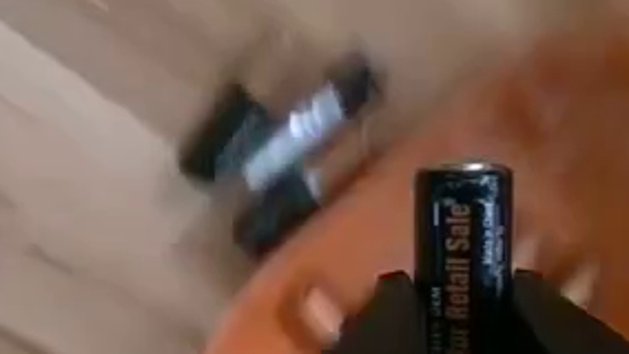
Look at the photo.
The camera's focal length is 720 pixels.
Which is at less depth: pixel (590, 160) or the black battery @ (463, 259)? Return JSON.
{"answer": "black battery @ (463, 259)"}
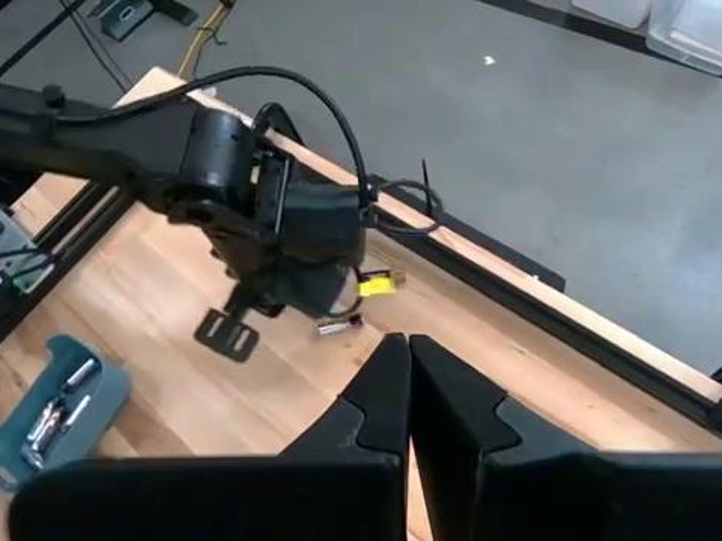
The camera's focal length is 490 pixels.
Which is at less depth: pixel (133, 227) or pixel (531, 196)? Return JSON.
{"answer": "pixel (133, 227)"}
